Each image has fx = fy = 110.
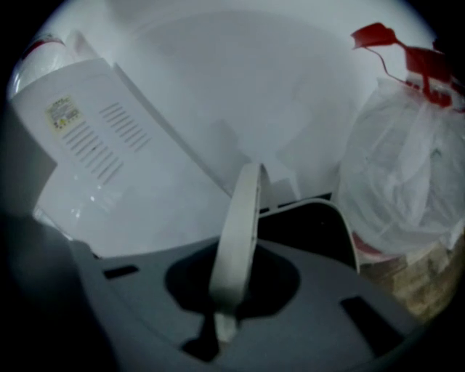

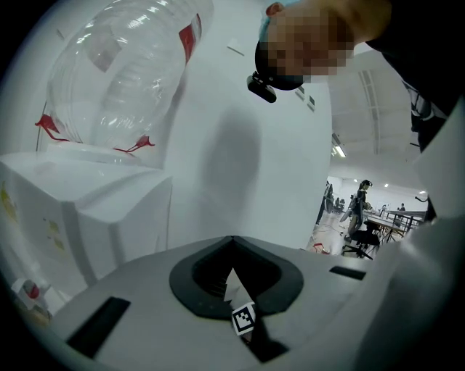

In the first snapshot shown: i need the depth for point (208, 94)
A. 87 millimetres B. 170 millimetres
B
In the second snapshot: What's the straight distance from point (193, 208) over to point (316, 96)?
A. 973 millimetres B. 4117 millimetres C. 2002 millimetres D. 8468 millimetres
A
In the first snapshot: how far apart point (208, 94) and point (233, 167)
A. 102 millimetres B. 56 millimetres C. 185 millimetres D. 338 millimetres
C
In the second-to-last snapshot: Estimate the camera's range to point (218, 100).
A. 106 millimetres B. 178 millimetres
B
